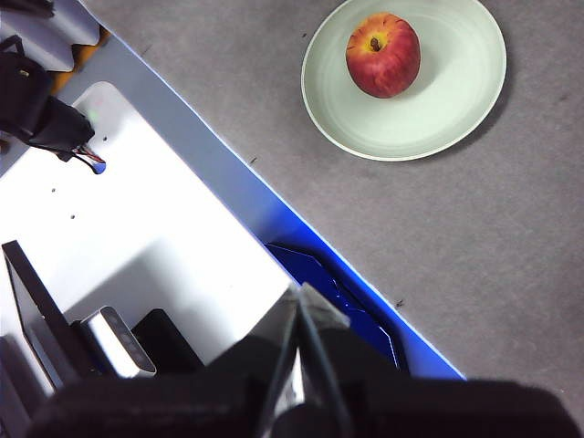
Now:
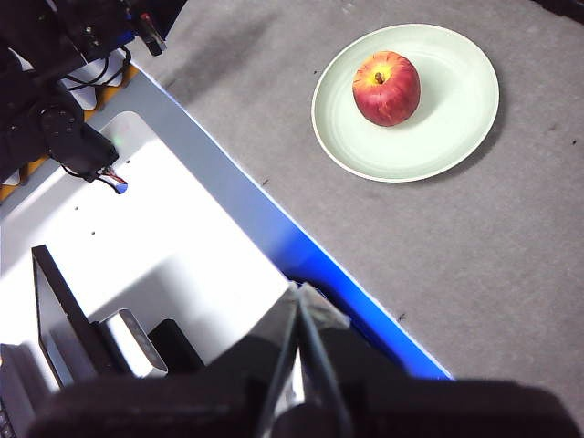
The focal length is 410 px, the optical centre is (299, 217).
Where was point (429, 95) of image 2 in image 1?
[430, 63]
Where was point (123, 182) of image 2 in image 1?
[101, 161]
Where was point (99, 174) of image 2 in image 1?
[75, 153]
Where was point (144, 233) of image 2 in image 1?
[126, 216]
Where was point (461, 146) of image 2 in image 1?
[464, 119]
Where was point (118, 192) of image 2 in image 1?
[96, 172]
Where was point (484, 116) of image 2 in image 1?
[490, 85]
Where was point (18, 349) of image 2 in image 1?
[2, 339]
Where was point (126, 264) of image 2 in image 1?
[109, 250]
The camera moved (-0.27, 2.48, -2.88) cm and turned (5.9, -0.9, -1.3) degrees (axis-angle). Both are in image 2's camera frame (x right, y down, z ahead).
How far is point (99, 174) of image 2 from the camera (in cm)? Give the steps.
Match in image 1: (75, 153)
Lens distortion: small
With the camera's turn undone = (75, 153) rotated by (-5.9, 0.9, 1.3) degrees = (87, 191)
Disparity in y = 191 − 174 = 17 px
Pixels from centre = 191 − 217 = -26 px
Depth = (focal length × move down − pixels from centre × move ahead) / disparity = (410 × 2.48 − (-26) × (-2.88)) / 17 = (1016.8 − 74.88) / 17 = 941.92 / 17 = 55.4 cm
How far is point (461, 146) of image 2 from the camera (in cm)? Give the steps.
Match in image 1: (464, 119)
Lens distortion: small
With the camera's turn undone = (464, 119) rotated by (-5.9, 0.9, 1.3) degrees = (470, 166)
Disparity in y = 166 − 146 = 20 px
Pixels from centre = 166 − 217 = -51 px
Depth = (focal length × move down − pixels from centre × move ahead) / disparity = (410 × 2.48 − (-51) × (-2.88)) / 20 = (1016.8 − 146.88) / 20 = 869.92 / 20 = 43.5 cm
